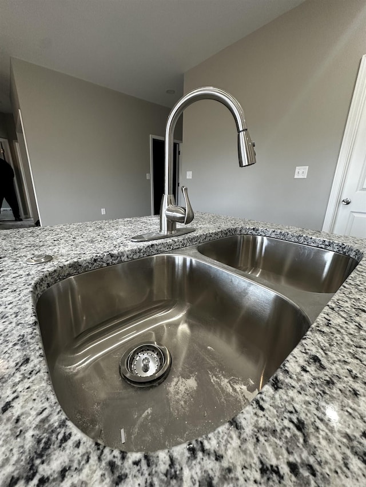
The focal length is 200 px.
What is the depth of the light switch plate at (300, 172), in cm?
179.2
